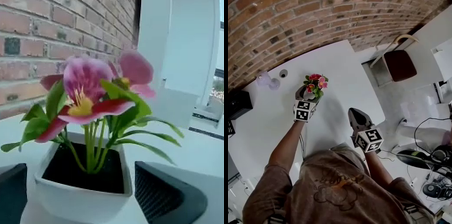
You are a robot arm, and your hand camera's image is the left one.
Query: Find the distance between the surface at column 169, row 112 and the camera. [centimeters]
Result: roughly 121 cm
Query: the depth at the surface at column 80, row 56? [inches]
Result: roughly 20 in
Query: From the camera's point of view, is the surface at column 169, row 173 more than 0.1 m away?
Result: nope
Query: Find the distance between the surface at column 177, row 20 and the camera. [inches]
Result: roughly 68 in
